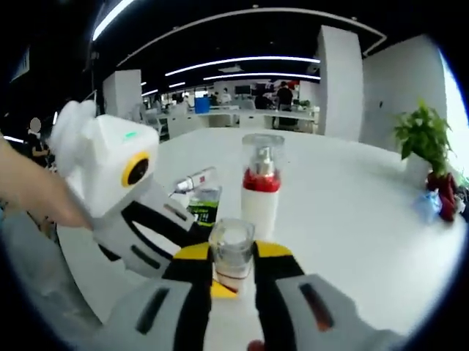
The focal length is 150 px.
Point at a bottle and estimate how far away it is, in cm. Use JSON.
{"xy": [261, 179], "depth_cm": 14.2}
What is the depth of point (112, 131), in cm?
6.8
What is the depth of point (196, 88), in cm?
522.9
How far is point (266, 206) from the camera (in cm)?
14.8
